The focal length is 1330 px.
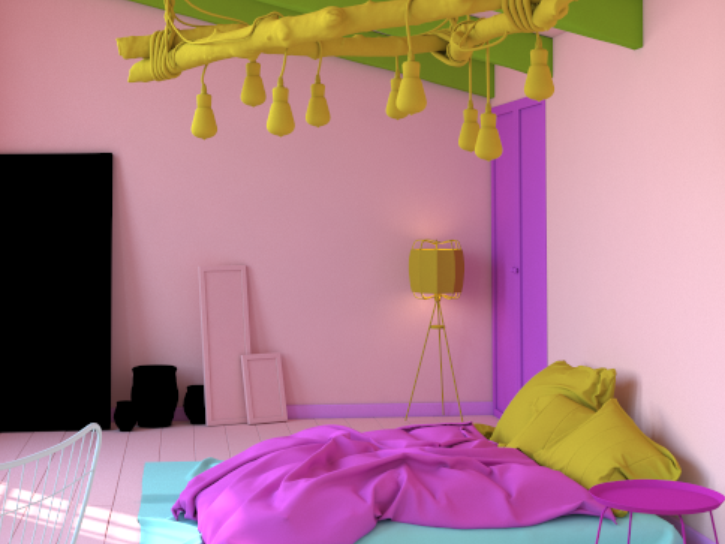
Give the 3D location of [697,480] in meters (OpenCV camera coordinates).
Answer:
(1.69, 1.05, 6.92)

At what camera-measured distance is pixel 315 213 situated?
435 inches

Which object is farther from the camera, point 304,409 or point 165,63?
point 304,409

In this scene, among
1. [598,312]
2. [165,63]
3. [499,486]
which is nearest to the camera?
[165,63]

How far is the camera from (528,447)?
7535 mm

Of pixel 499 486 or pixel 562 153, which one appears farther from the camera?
pixel 562 153

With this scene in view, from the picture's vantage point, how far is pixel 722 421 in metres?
6.58

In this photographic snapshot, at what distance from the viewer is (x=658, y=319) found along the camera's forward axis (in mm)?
7412

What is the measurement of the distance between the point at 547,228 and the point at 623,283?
65.3 inches

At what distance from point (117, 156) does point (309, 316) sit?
207cm

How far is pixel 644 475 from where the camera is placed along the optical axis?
688cm

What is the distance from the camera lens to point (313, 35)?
14.7 ft

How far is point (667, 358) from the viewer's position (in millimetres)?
7293

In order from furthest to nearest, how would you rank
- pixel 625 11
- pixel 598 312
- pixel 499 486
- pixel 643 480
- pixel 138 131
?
pixel 138 131, pixel 598 312, pixel 625 11, pixel 499 486, pixel 643 480

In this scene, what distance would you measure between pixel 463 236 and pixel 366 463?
15.4ft

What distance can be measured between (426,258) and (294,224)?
116 cm

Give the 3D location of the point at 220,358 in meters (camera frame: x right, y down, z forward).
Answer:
(-1.15, 0.70, 10.78)

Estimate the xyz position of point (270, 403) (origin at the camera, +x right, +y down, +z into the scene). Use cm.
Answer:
(-75, 107, 1087)

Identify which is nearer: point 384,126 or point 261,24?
point 261,24

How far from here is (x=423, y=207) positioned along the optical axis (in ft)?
36.6

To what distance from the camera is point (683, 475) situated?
7103 millimetres

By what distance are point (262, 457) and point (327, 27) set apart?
361cm

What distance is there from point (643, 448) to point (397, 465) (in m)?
1.26
